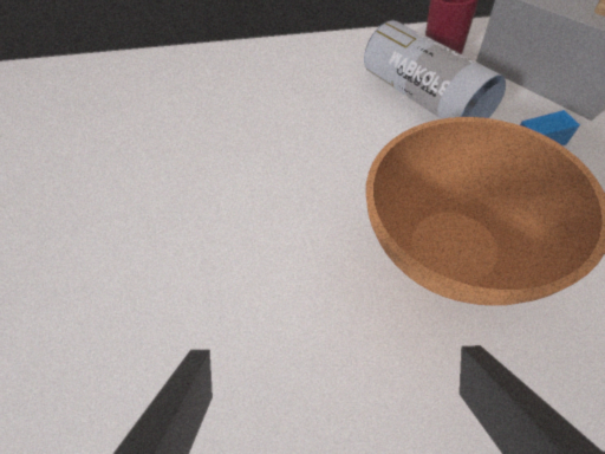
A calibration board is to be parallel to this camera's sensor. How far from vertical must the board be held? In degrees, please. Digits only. 56
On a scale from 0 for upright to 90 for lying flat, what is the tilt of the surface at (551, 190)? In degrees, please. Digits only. 22
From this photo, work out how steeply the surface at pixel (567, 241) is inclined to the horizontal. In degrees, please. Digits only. 68
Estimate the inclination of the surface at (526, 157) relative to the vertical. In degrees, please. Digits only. 16
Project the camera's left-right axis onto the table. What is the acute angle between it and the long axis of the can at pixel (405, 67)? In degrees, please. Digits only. 55
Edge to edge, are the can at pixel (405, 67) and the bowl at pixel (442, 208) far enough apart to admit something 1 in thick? Yes
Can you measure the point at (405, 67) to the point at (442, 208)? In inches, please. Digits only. 6
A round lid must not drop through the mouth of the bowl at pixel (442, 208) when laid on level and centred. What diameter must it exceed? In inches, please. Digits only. 5
